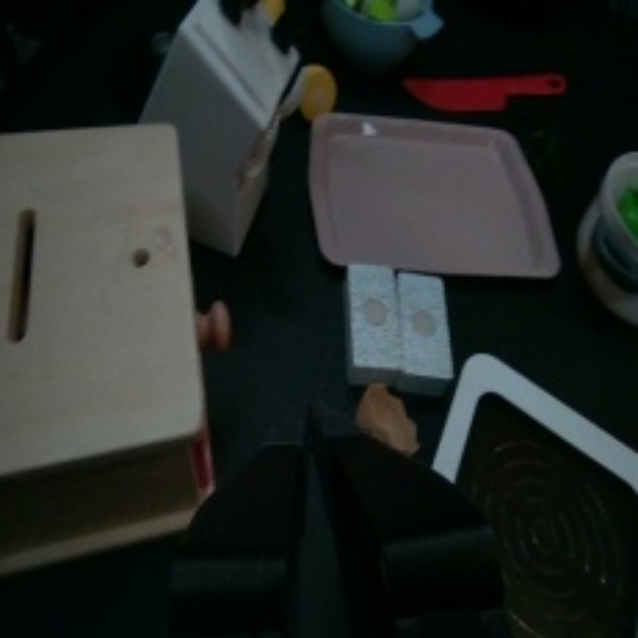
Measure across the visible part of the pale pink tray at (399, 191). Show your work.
Real size: about 22.0 cm
Edges: (310, 186), (541, 206)
Size in the image = sqrt((541 - 310)^2 + (206 - 186)^2) = 232 px
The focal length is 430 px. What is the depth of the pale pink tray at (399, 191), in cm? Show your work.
Depth = focal length * real size / size in the image = 430 * 22.0 / 232 = 40.8 cm
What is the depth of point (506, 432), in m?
0.286
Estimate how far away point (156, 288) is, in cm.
20.0
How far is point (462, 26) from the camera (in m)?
0.545
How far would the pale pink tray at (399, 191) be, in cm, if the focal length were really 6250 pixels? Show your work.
Depth = focal length * real size / size in the image = 6250 * 22.0 / 232 = 592.7 cm
